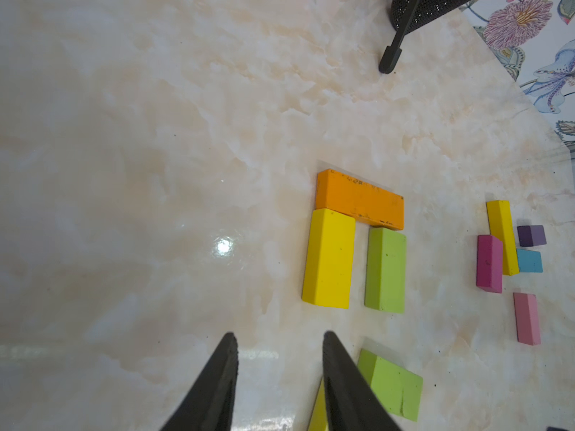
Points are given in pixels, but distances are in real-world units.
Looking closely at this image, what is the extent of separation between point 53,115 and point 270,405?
18.4cm

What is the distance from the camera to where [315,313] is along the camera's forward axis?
0.171 meters

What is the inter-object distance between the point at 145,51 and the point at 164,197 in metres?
0.077

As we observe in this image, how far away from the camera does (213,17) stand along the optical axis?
0.154 m

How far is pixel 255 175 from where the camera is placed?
15.7 cm

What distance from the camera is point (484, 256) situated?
296 mm

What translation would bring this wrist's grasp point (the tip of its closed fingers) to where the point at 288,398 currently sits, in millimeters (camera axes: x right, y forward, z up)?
(3, 58, -59)

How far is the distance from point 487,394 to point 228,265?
0.333 m

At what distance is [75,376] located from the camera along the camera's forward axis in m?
0.103

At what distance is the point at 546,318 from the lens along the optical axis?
39.9 cm

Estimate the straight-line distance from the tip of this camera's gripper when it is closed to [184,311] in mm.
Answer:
62

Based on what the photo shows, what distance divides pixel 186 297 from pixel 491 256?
13.20 inches

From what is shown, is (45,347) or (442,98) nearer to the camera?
(45,347)

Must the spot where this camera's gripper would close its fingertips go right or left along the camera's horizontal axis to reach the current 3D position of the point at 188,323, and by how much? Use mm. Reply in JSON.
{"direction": "left", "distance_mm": 51}

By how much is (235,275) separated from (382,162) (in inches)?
6.58

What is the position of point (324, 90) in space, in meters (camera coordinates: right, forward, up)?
(0.030, 0.198, 0.097)

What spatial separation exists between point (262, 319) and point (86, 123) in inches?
5.33

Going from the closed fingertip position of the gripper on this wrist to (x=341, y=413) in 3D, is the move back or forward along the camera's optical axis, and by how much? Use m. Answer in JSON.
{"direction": "back", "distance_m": 0.024}

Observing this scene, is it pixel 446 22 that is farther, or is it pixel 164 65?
pixel 446 22

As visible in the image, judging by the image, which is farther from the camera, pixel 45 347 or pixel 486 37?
pixel 486 37

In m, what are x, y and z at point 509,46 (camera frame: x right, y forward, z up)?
(0.404, 0.444, 0.289)

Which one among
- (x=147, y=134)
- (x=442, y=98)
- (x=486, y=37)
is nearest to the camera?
(x=147, y=134)

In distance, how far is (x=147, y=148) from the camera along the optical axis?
0.414 ft

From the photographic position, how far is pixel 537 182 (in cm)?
45.5

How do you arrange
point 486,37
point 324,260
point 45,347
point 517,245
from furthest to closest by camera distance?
point 486,37, point 517,245, point 324,260, point 45,347

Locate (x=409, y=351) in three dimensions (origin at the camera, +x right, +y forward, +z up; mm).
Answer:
(107, 218, -112)

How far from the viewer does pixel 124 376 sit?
0.112 m
